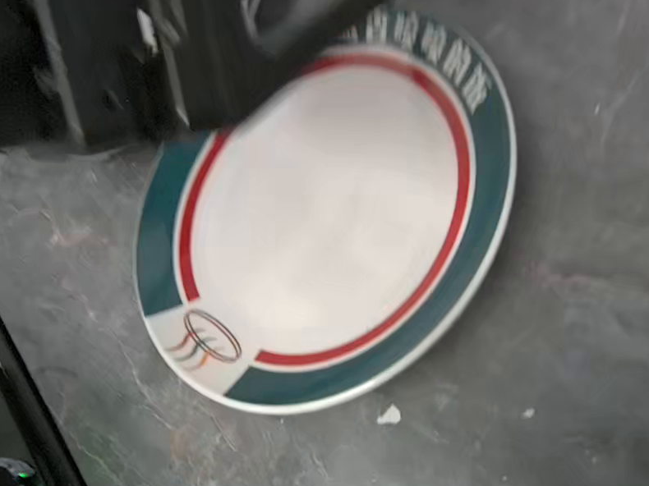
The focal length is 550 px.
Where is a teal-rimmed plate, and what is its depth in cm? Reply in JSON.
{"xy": [324, 222], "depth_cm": 27.4}
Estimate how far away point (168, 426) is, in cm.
28.2
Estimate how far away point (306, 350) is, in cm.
24.9
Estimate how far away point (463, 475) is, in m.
0.214
